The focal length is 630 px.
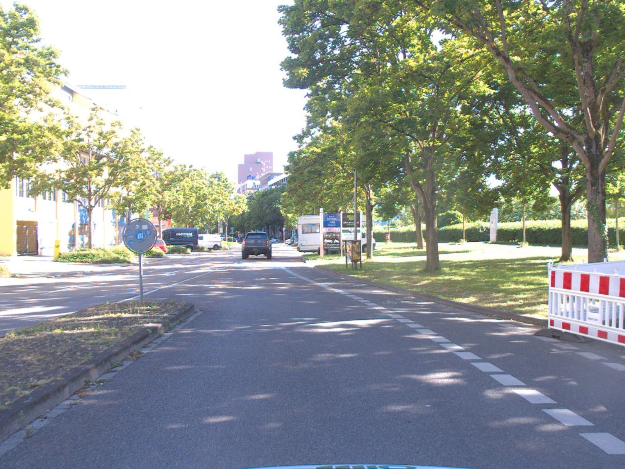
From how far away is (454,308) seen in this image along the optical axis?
13872mm

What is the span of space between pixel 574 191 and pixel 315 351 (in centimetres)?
2562

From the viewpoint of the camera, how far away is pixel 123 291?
18570 mm

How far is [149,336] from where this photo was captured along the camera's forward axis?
9.03 m

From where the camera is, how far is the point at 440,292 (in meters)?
16.9

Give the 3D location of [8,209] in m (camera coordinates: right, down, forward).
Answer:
(-21.60, -1.69, 45.50)

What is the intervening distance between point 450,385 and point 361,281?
15824mm

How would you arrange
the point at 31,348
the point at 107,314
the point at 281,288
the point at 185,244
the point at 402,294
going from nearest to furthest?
1. the point at 31,348
2. the point at 107,314
3. the point at 402,294
4. the point at 281,288
5. the point at 185,244

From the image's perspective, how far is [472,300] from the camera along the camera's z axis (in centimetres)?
1504

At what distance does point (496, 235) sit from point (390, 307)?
4702 cm

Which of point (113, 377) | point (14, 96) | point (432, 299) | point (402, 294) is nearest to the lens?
point (113, 377)

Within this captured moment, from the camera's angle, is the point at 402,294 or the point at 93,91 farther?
the point at 93,91

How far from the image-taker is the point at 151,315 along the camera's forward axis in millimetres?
10945

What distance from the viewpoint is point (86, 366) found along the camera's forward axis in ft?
22.4

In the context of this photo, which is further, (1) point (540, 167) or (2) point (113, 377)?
(1) point (540, 167)

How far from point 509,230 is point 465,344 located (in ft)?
161

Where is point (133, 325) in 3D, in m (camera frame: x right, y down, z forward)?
(-2.75, 1.33, 9.77)

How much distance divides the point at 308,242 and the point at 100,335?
37801 millimetres

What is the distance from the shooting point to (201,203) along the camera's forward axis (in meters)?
71.5

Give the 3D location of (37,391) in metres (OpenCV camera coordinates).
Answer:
(-2.47, 1.34, 5.77)

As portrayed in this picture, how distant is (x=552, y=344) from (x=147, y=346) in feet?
19.0

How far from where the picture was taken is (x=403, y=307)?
14023mm
